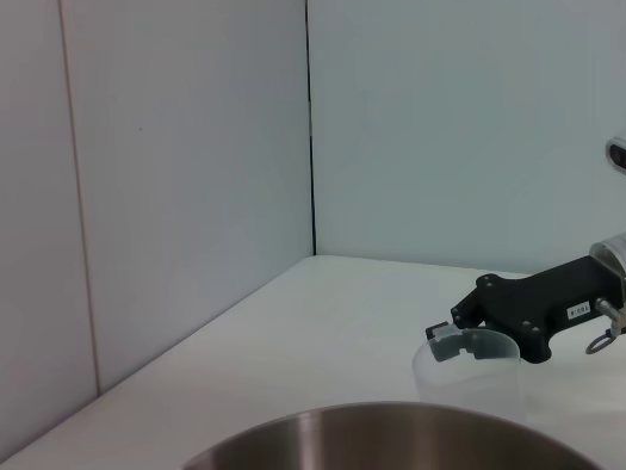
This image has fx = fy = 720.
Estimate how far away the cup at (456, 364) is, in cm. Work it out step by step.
Real size: about 7.2 cm
Edges: (415, 355), (517, 378)
Apparent size = sqrt((517 - 415)^2 + (378 - 355)^2) = 105 px
Depth = focal length * real size / apparent size = 720 * 7.2 / 105 = 49.4 cm
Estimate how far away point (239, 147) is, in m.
0.787
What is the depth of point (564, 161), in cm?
84.9
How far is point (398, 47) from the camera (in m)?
0.891
